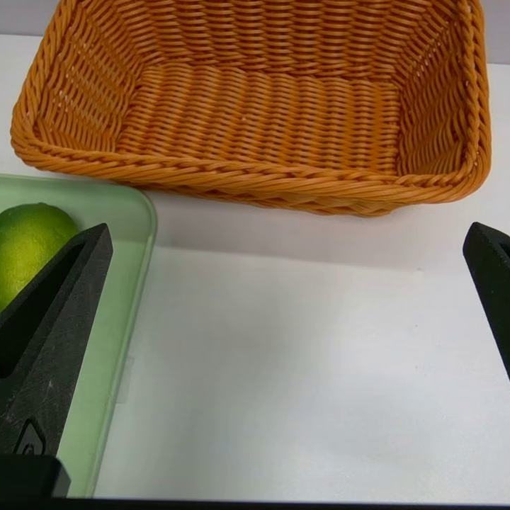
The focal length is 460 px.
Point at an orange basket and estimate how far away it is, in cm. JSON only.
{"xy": [257, 171], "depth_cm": 26.8}
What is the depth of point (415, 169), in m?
0.325
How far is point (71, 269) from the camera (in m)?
0.095
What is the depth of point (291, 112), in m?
0.379
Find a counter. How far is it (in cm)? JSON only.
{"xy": [328, 396], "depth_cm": 29.8}
